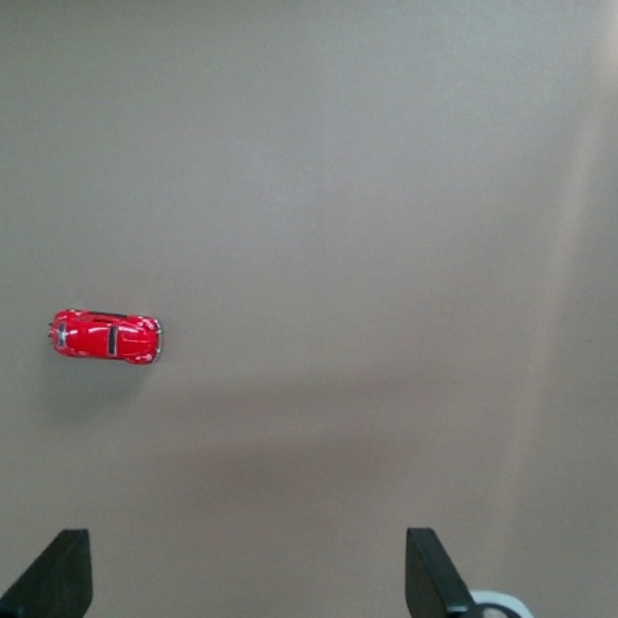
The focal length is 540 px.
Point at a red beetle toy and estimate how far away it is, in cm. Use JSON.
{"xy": [100, 335], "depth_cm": 50.9}
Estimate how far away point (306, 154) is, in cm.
52.7
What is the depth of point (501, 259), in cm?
54.1
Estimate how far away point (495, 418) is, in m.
0.566
